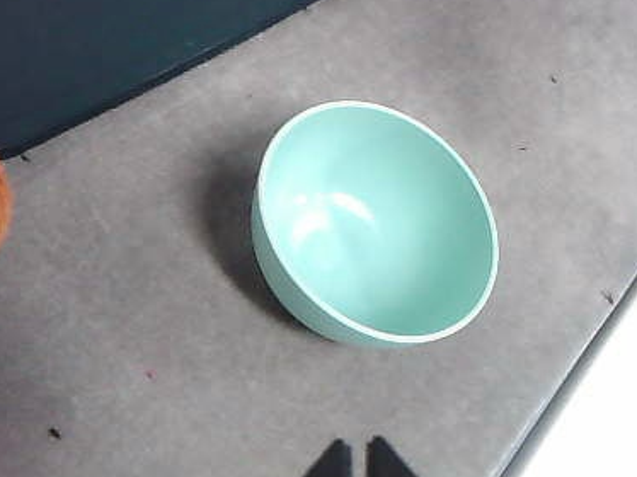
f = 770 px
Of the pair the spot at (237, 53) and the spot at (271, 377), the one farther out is the spot at (237, 53).
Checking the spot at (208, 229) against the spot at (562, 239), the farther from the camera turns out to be the spot at (562, 239).
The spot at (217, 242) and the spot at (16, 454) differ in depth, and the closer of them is the spot at (16, 454).
